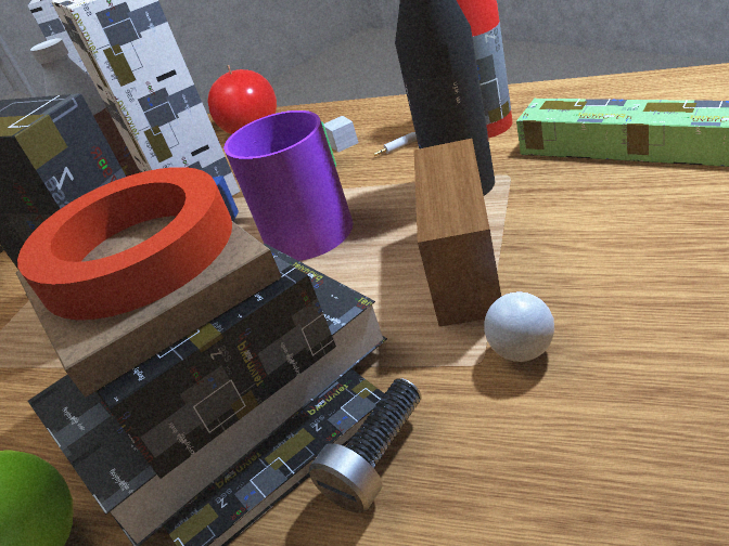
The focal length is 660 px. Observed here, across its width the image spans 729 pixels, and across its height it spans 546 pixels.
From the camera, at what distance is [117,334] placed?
1.077 ft

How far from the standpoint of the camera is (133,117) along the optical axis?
608mm

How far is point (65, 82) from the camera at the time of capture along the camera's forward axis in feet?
2.158

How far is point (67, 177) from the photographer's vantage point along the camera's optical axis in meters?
0.483

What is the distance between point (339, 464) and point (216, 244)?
0.133 meters

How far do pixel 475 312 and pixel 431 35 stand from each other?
209 mm

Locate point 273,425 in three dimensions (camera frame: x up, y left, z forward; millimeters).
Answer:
(-92, 54, 402)

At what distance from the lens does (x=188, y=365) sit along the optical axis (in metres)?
0.337

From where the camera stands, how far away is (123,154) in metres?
0.708

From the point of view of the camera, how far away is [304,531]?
35.7 cm

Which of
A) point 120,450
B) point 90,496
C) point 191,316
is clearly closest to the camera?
point 191,316

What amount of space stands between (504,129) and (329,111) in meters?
0.246

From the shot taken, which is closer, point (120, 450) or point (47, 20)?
point (120, 450)

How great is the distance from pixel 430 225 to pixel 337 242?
15.7 centimetres

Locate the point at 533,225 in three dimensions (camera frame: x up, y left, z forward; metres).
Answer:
(0.037, -0.134, 0.520)

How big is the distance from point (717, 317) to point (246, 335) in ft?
0.926

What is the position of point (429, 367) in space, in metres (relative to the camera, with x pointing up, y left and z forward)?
(-0.061, -0.042, 0.428)

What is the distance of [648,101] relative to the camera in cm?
55.8

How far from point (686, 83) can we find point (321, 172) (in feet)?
1.258

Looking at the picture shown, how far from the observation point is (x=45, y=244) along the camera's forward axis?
1.216 ft

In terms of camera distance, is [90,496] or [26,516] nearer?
[26,516]

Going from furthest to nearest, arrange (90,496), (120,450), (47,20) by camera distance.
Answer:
(47,20) > (90,496) > (120,450)
